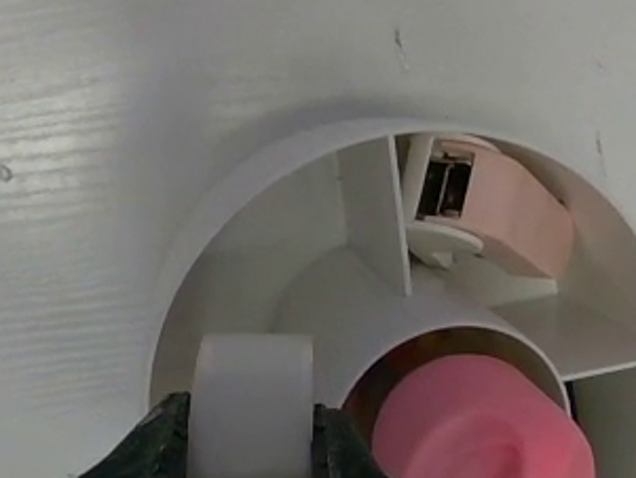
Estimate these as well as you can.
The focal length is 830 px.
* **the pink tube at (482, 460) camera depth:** 0.16 metres.
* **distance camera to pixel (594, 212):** 0.23 metres.
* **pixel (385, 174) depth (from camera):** 0.21 metres.
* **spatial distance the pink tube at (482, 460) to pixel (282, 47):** 0.18 metres.
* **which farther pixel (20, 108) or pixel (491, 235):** Pixel (20, 108).
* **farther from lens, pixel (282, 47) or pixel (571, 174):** Pixel (282, 47).
